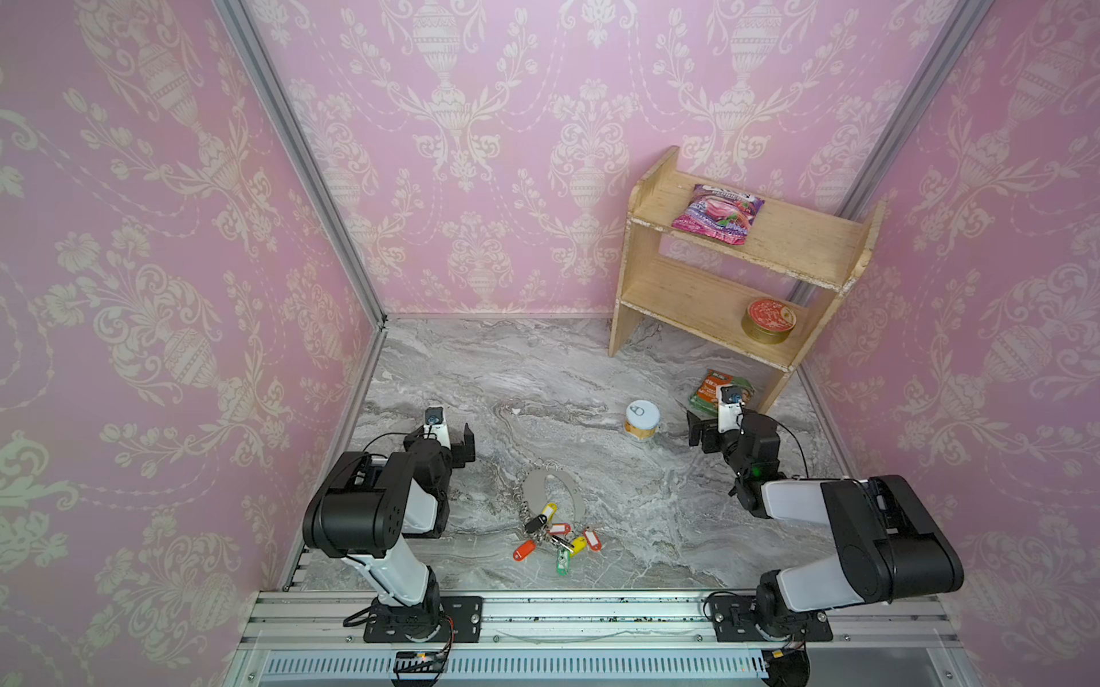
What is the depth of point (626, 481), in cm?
91.5
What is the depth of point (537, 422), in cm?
100.9
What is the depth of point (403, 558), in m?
0.593
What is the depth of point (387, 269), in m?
1.152
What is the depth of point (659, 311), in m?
0.954
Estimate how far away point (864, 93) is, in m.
0.817
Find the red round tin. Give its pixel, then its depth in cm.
(765, 321), 87.6 cm
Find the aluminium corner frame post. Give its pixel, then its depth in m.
(294, 135), 0.857 m
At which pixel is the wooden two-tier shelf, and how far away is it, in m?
(769, 326), 0.866 m
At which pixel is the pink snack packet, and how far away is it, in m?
(726, 216), 0.758 m
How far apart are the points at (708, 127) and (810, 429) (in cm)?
71.0
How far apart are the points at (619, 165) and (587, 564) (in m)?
0.826
